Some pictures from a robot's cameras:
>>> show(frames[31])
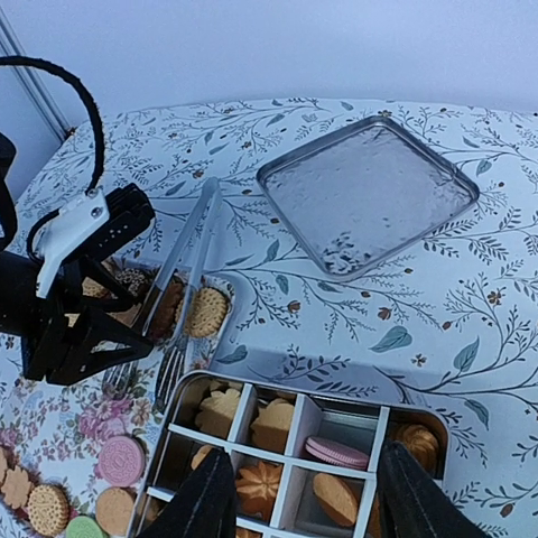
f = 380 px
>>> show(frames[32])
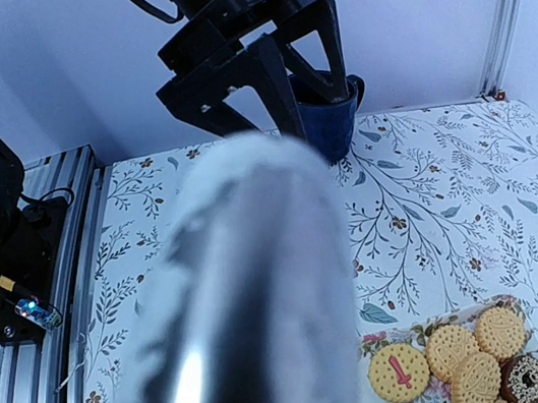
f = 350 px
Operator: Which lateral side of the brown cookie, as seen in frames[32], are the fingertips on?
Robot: Left
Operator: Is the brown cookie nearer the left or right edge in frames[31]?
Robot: Left
